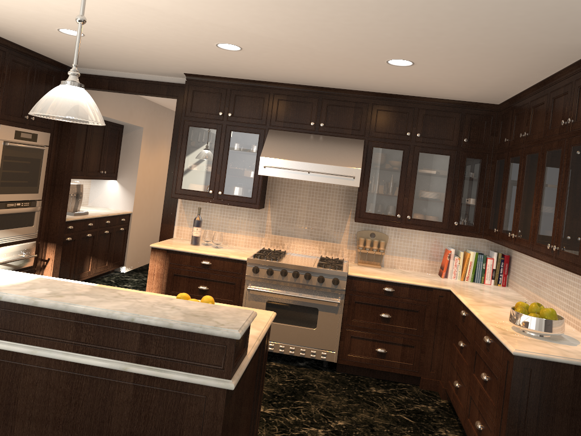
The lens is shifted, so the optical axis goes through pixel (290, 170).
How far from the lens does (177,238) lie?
17.3 ft

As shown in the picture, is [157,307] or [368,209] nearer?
[157,307]

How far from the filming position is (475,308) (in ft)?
11.8

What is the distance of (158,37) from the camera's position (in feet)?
12.2

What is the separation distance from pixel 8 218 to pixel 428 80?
4.02 metres

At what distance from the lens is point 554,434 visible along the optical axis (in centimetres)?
265

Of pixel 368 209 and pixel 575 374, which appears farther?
pixel 368 209

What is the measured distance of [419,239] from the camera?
16.4 ft

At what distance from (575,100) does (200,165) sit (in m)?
3.29

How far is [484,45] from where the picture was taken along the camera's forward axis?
2.96m

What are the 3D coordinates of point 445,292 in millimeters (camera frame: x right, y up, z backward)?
(1350, -1061, -4358)

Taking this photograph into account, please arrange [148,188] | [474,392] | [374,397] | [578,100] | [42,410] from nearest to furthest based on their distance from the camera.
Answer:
[42,410], [578,100], [474,392], [374,397], [148,188]

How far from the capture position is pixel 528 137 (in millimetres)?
3790

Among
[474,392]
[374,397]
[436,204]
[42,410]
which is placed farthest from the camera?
[436,204]

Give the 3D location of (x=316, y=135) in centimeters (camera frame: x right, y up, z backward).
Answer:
(25, 34, -484)

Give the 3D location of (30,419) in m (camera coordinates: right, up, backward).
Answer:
(-1.00, -0.96, -1.93)

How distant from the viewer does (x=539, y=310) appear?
3.04 meters

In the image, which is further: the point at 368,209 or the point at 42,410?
the point at 368,209

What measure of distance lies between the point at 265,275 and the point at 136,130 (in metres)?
3.92

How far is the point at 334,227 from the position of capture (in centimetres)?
510

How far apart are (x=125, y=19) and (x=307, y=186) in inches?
98.6

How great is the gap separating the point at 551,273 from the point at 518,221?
0.48 metres

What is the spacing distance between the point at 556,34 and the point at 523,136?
1414mm
